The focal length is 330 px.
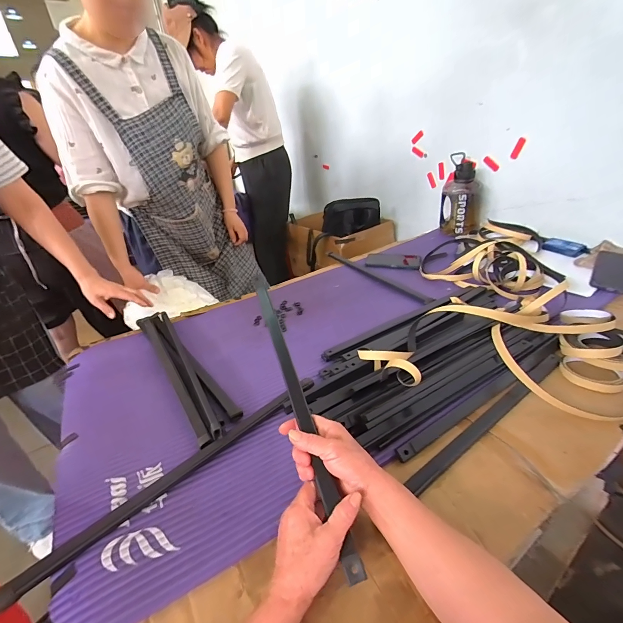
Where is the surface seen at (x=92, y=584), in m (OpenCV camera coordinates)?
(-0.229, 0.285, 0.345)

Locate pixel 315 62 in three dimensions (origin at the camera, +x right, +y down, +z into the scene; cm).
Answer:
(2.0, -134.4, 178.3)

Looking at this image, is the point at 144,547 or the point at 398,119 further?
the point at 398,119

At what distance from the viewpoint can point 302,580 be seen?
304mm

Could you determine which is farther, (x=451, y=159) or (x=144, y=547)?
(x=451, y=159)

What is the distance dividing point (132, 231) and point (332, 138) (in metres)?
1.29

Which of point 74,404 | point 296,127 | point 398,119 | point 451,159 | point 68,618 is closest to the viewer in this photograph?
point 68,618

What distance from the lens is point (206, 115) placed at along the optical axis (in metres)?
1.08

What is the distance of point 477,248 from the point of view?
0.89 meters

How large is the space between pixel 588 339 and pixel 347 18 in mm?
1704

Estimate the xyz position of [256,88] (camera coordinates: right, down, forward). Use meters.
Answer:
(-0.257, -1.036, 1.536)

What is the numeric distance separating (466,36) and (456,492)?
1355 millimetres

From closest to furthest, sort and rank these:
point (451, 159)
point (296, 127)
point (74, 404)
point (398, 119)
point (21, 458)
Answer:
point (74, 404)
point (21, 458)
point (451, 159)
point (398, 119)
point (296, 127)

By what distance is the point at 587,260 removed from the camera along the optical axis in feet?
2.83

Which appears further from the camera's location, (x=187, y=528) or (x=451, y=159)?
(x=451, y=159)

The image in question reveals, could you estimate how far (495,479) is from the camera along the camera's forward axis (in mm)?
441

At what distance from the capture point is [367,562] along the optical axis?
1.184 feet

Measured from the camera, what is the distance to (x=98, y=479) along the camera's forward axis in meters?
0.46

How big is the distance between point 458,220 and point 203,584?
1.19 meters

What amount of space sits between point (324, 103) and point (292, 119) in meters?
0.32

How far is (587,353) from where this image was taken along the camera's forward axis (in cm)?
56.0

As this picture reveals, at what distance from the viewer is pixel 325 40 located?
1.68 metres

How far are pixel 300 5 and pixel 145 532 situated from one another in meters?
2.25
